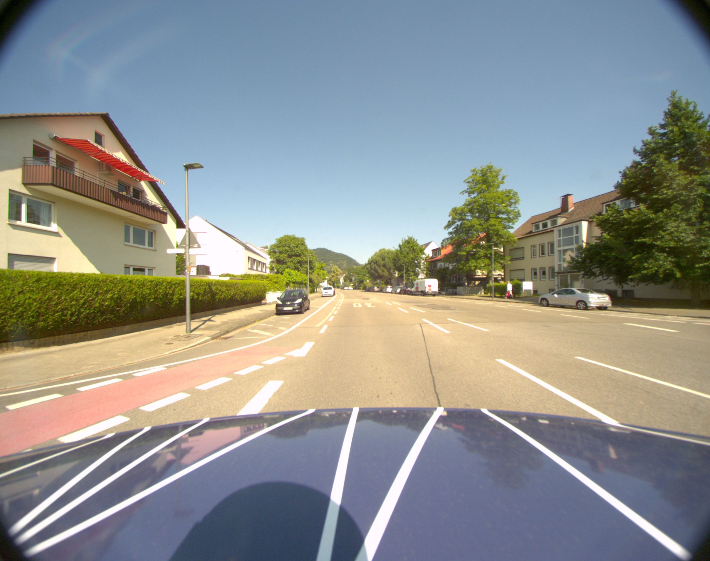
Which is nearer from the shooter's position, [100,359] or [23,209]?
[100,359]

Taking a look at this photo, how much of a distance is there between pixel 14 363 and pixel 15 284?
178cm

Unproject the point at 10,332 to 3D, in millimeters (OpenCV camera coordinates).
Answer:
(-7885, 1118, 5678)

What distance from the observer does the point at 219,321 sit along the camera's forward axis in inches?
470

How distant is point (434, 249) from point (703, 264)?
169ft

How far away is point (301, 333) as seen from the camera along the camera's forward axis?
916cm

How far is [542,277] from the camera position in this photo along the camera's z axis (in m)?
29.6

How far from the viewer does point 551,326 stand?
31.6ft

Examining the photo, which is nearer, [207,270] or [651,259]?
[651,259]

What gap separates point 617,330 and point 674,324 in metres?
3.78

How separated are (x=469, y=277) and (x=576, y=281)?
52.5 feet

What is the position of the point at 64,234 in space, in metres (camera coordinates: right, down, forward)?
(-14.97, -2.49, 12.78)

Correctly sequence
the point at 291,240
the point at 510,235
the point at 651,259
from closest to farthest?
the point at 651,259
the point at 510,235
the point at 291,240

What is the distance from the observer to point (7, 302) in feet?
18.2

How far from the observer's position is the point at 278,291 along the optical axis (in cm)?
2886

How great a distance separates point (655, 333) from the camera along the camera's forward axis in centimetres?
824

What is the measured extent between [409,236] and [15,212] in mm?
52453

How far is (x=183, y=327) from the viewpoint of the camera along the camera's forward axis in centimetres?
1039

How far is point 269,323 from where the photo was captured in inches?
473

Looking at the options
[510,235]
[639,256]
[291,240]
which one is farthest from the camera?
[291,240]

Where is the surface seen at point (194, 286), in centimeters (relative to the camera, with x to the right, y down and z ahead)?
(-718, 15, 1106)

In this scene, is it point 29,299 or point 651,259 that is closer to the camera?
point 29,299

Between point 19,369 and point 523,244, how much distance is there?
39721 mm
